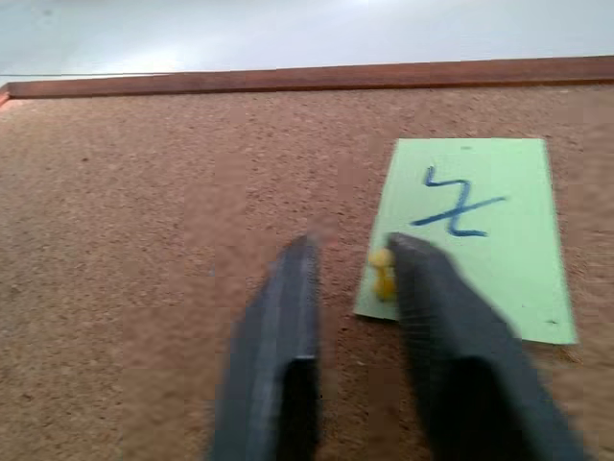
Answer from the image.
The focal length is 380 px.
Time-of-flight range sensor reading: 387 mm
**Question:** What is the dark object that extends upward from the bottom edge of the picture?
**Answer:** It is a gripper with two fingers.

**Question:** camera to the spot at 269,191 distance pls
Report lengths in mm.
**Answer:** 144

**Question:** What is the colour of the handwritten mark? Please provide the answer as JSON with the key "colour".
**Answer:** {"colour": "blue"}

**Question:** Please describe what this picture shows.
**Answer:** The picture shows a dark two-fingered gripper in front of a cork board, on which there is a green paper note with a blue handwritten mark and a small yellow pin.

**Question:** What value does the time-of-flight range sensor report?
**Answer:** 387 mm

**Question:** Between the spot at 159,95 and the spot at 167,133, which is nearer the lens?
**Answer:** spot at 167,133

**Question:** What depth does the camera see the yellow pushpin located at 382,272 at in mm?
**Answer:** 102

